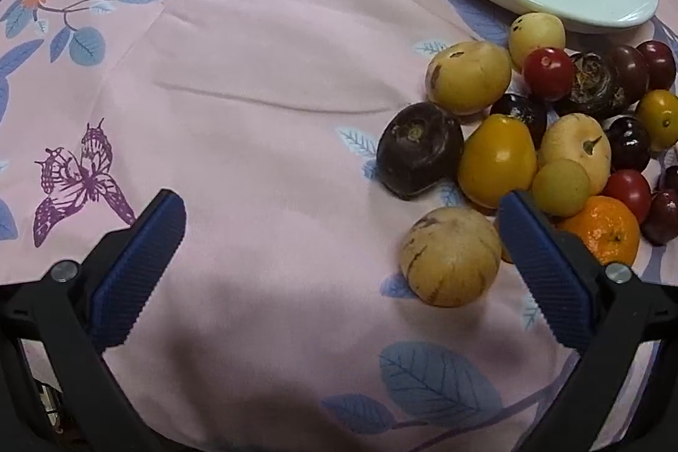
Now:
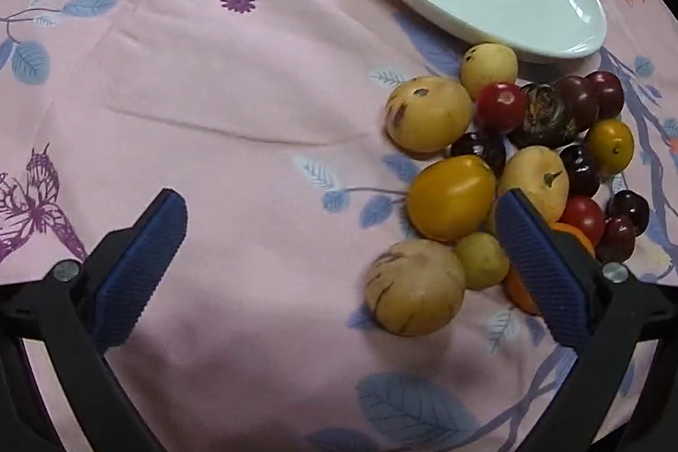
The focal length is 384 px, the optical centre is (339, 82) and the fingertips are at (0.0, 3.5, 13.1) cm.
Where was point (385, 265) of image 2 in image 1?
[419, 231]
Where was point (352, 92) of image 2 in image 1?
[397, 63]
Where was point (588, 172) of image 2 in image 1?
[637, 146]
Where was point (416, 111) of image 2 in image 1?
[450, 72]
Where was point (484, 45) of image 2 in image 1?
[531, 14]
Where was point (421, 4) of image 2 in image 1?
out of view
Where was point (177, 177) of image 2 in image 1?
[223, 146]
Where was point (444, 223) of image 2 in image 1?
[485, 189]
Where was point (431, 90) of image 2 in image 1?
[467, 52]
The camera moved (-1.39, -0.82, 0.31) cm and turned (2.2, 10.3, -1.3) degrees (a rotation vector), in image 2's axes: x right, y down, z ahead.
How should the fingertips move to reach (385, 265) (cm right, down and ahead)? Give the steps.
Same point in image 1: (419, 231)
Lens distortion: significant, but it mostly cancels in the depth
With the camera's turn undone = (419, 231) rotated by (-2.2, -10.3, 1.3) degrees = (346, 246)
Shift in x = 346 - 385 = -39 px
Pixels from centre = 346 - 339 = 7 px
Depth = (focal length · move right - pixels from centre · move ahead) / shift = (384 · (-1.39) - 7 · 0.31) / (-39) = (-533.76 - 2.17) / (-39) = -535.93 / (-39) = 13.7 cm
Right of the camera ≈ 1.8 cm
Down from the camera ≈ 7.2 cm
From the fingertips = (right, down, depth) - fingertips = (1.8, 7.2, 13.7) - (0.0, 3.5, 13.1) = (1.8, 3.7, 0.6) cm
Between the fingers? no
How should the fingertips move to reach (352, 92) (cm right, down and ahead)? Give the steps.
Same point in image 1: (397, 63)
Lens distortion: small
With the camera's turn undone = (397, 63) rotated by (-2.2, -10.3, 1.3) degrees = (328, 78)
Shift in x = 328 - 352 = -24 px
Pixels from centre = 328 - 339 = -11 px
Depth = (focal length · move right - pixels from centre · move ahead) / shift = (384 · (-1.39) - (-11) · 0.31) / (-24) = (-533.76 - (-3.41)) / (-24) = -530.35 / (-24) = 22.1 cm
Right of the camera = (x - centre x) · depth / focal length = (352 - 339) · 22.1 / 384 = 0.7 cm
Down from the camera = (y - centre y) · depth / focal length = (92 - 82) · 22.1 / 384 = 0.6 cm
From the fingertips = (right, down, depth) - fingertips = (0.7, 0.6, 22.1) - (0.0, 3.5, 13.1) = (0.7, -2.9, 9.0) cm
Between the fingers? no
